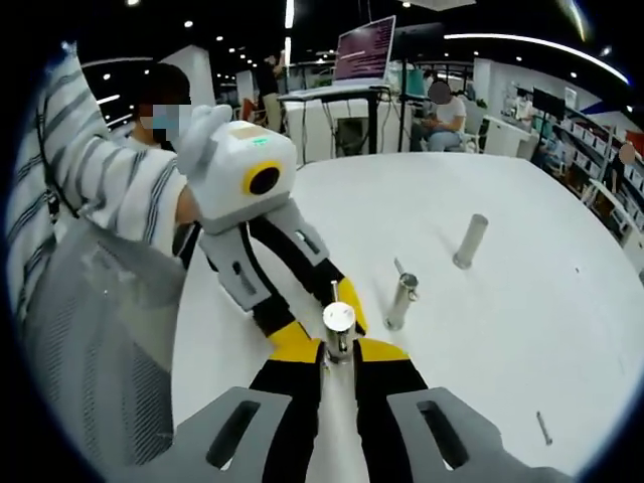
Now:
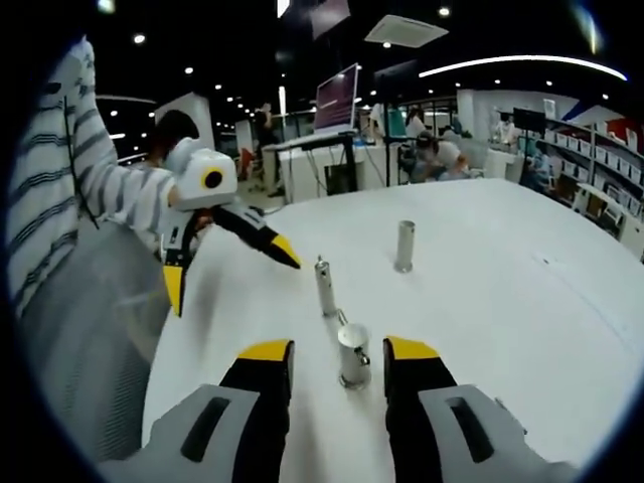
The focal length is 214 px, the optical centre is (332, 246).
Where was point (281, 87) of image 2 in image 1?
[287, 37]
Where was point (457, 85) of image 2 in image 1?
[475, 53]
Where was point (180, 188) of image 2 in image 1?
moved
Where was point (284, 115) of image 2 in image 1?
[288, 65]
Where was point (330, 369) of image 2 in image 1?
hidden
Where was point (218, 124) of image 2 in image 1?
[219, 75]
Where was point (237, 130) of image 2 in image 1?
[238, 81]
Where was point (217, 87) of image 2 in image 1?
[219, 38]
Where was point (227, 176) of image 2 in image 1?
moved
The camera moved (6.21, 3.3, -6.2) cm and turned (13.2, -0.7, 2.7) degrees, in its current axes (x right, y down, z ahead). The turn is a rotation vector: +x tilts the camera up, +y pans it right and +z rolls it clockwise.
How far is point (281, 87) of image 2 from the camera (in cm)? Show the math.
In image 1: (287, 37)
Lens distortion: too large to triangulate
Depth by eye ~ 390.4 cm
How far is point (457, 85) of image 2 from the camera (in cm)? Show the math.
In image 1: (475, 53)
Lens distortion: too large to triangulate
Depth by eye ~ 366.3 cm
